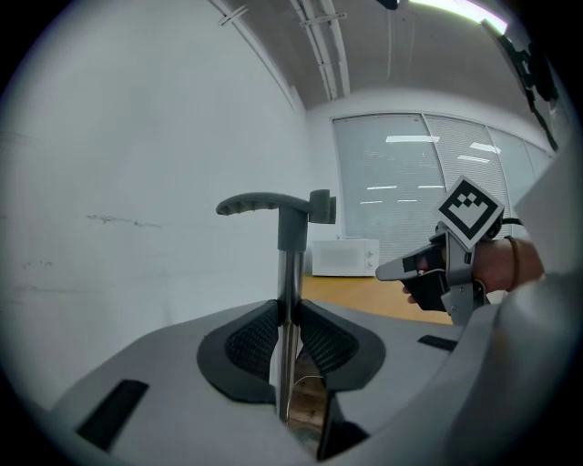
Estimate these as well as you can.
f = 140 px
Looking at this photo, is point (345, 212) farther from the camera than the thin metal pole seen at (292, 272)? (Y/N) Answer: Y.
Let me know the depth of the grey curved grip seen at (271, 205). Answer in centimeters. Answer: Approx. 9.6cm.
Quick one: depth of point (238, 264)? Answer in centimeters. Answer: Approx. 39.9cm.
Point (198, 233) and point (383, 233): how much farther off is the second one? Answer in centimeters. Answer: Approx. 84.6cm.
What is the distance between the camera and point (339, 319)? Answer in centimeters. Answer: Approx. 7.2cm.
Give me the direct distance from the grey curved grip seen at (271, 205) to the thin metal pole seen at (292, 272). Answer in centimeters. Answer: Approx. 5.1cm.
Is point (310, 150) farther from the camera than point (209, 303), or is it the other way around? Answer: Point (310, 150).
Kindly provide the distance between point (209, 303) and point (238, 264). Answer in centimeters. Answer: Approx. 14.0cm.
